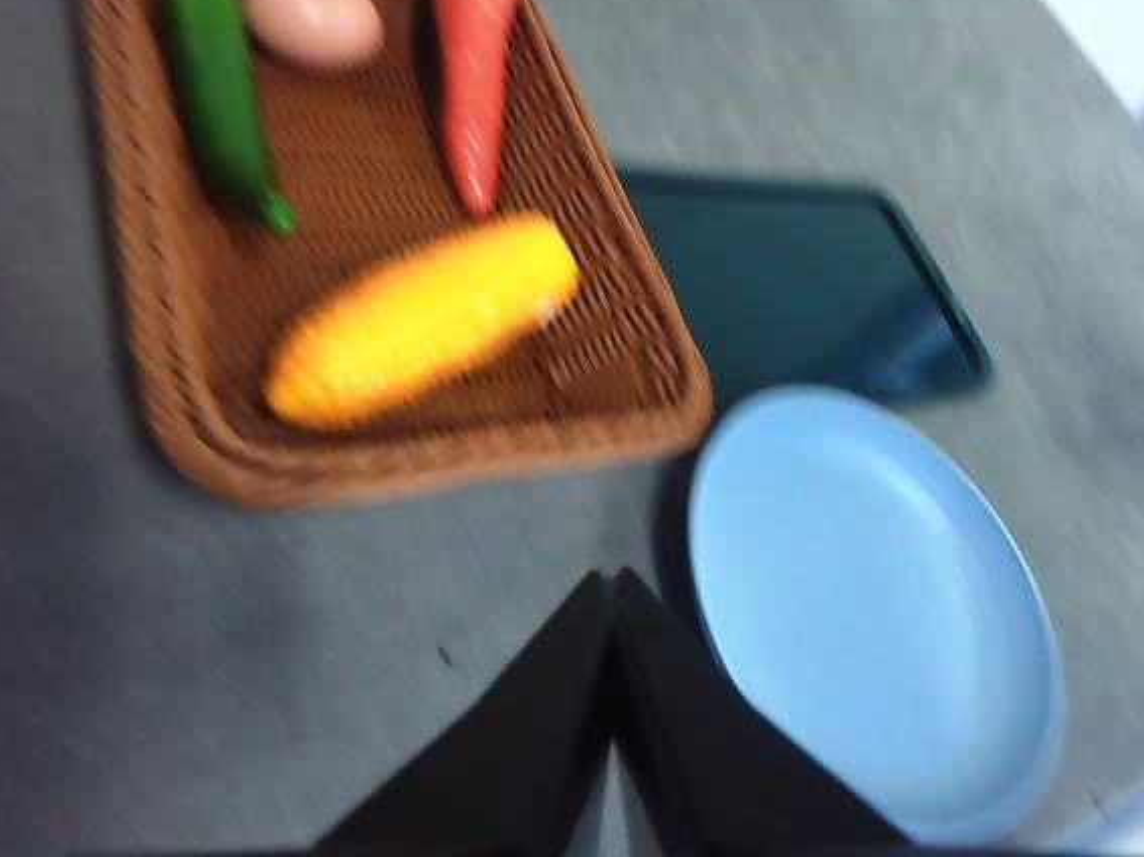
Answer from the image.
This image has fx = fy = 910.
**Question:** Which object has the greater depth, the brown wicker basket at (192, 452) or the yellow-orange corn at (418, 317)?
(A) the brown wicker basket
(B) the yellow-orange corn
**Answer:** (B) the yellow-orange corn

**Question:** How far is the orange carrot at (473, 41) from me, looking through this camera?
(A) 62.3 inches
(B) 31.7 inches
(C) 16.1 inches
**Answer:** (C) 16.1 inches

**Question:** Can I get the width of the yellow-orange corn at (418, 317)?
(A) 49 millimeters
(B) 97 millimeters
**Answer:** (A) 49 millimeters

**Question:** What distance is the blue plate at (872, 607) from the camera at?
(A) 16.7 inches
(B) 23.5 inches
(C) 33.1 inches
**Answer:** (A) 16.7 inches

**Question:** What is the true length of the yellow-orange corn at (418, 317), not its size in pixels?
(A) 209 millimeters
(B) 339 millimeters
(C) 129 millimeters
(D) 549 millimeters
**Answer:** (C) 129 millimeters

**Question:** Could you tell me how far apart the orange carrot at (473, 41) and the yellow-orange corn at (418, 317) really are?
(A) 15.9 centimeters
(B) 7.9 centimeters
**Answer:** (A) 15.9 centimeters

